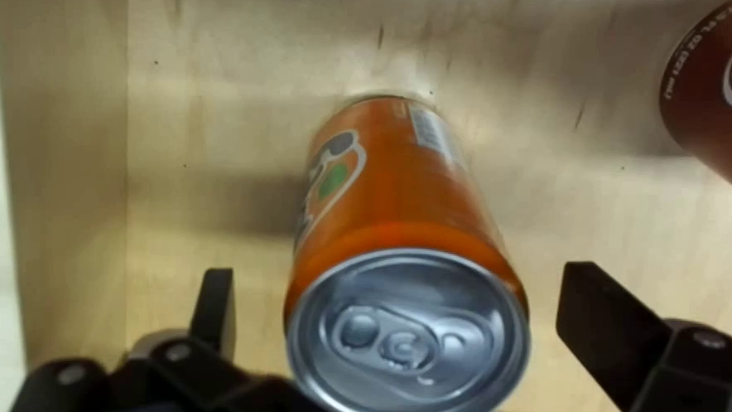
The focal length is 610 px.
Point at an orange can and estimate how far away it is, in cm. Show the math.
Pixel: (405, 297)
Edge pixels: (293, 268), (503, 251)
Apparent size = sqrt((503 - 293)^2 + (268 - 251)^2) = 211 px
Actual size: about 4.6 cm
Distance from the camera = focal length * actual size / apparent size = 610 * 4.6 / 211 = 13.3 cm
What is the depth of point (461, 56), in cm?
20.7
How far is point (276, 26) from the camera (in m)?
0.211
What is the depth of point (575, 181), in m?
0.222
